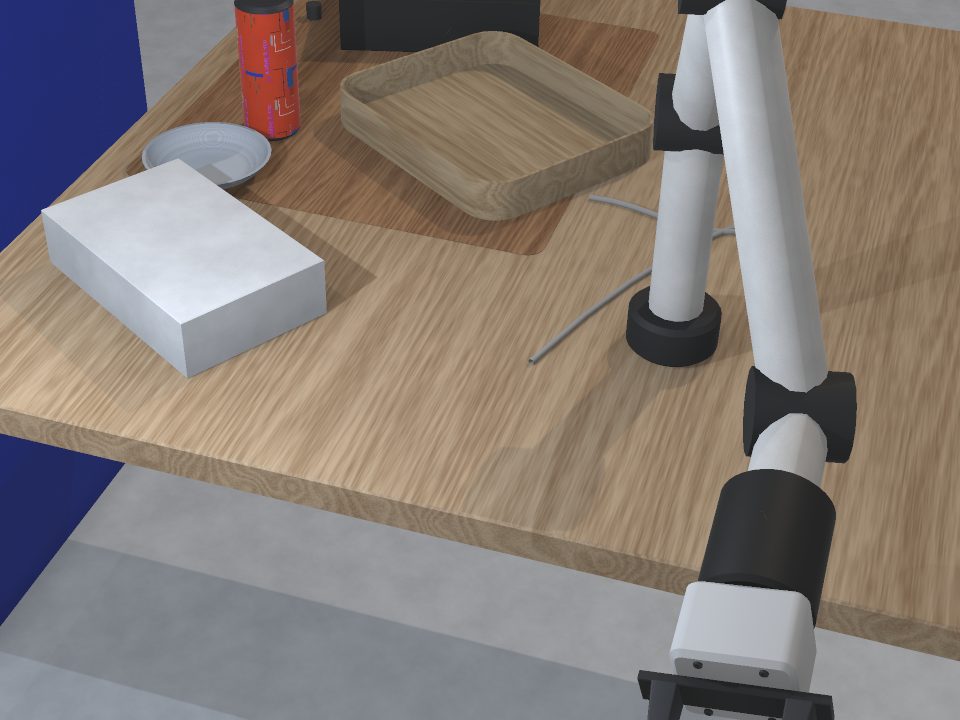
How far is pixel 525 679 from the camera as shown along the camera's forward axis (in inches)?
75.12

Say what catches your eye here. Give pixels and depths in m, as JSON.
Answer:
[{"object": "tray", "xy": [496, 123], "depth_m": 1.458}, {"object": "can", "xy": [268, 67], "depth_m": 1.378}]

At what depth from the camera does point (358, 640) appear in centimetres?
195.4

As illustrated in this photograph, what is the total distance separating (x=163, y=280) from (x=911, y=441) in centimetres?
56.6

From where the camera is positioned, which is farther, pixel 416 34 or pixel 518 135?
pixel 416 34

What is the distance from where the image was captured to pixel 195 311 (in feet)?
3.682

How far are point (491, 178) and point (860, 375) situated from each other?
394 millimetres

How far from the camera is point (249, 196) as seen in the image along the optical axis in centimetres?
134.9

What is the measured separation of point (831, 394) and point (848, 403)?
0.036 feet

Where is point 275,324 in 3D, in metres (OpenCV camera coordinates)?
(-0.158, -0.027, 1.178)

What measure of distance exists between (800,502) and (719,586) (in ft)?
0.232

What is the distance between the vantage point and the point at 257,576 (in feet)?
6.694

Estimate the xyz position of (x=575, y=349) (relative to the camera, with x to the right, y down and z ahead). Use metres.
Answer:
(0.074, -0.008, 1.181)

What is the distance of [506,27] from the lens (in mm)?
1561

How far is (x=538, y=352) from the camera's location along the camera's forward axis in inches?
46.01

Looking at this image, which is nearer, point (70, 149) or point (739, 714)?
point (739, 714)

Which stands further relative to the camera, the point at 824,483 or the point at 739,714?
the point at 824,483

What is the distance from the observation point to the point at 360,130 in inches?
56.19
